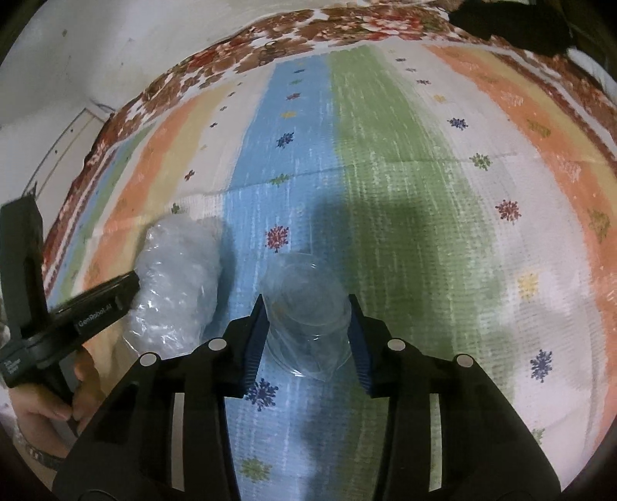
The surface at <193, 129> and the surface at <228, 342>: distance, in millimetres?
~420 mm

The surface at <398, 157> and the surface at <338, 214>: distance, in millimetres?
~80 mm

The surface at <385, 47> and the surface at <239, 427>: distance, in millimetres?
~616 mm

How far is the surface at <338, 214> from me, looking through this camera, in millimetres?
~178 mm

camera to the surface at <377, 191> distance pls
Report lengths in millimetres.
~178 mm

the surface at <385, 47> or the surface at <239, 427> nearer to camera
The surface at <239, 427>

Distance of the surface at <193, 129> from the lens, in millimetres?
~365 mm

